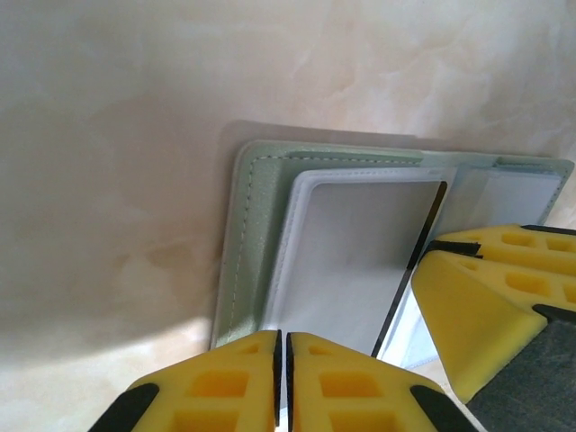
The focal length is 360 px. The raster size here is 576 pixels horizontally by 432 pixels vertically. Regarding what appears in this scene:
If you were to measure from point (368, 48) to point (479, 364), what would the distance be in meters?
0.085

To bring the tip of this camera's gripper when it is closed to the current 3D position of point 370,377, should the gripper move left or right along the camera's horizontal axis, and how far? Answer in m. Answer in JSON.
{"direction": "right", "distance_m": 0.017}

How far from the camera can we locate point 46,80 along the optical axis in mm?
57

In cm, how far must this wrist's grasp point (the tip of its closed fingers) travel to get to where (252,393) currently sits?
3.3

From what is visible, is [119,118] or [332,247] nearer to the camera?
[119,118]

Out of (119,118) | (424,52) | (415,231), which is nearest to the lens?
(119,118)

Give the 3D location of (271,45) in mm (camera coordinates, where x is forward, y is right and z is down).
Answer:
(72, -2, -36)

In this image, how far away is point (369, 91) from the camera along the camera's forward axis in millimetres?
90

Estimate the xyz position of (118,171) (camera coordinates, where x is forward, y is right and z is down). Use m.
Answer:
(0.069, -0.032, -0.009)

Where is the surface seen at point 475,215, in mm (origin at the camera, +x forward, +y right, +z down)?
(138, 76, -1)

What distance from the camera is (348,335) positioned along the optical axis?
13.2cm

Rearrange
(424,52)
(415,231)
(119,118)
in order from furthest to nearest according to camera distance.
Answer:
1. (415,231)
2. (424,52)
3. (119,118)

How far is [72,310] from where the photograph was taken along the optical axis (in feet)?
0.256

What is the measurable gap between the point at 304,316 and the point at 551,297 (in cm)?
6.7

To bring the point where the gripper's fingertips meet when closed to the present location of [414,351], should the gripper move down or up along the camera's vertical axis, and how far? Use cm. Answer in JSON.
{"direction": "down", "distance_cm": 2.9}

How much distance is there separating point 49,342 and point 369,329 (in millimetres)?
105

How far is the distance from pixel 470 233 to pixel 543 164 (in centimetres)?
5.7

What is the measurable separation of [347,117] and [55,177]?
66 millimetres

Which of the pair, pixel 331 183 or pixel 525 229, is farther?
pixel 525 229

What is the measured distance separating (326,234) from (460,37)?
0.215ft

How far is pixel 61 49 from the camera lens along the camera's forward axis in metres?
0.056

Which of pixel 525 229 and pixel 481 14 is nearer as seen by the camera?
pixel 481 14

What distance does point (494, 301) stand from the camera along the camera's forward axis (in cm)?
9.0

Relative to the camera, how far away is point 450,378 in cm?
10.0

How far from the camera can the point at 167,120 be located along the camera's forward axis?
0.227ft

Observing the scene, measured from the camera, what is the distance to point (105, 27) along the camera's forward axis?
0.058 m

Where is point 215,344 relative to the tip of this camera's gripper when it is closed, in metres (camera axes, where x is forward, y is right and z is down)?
(0.007, -0.020, 0.002)
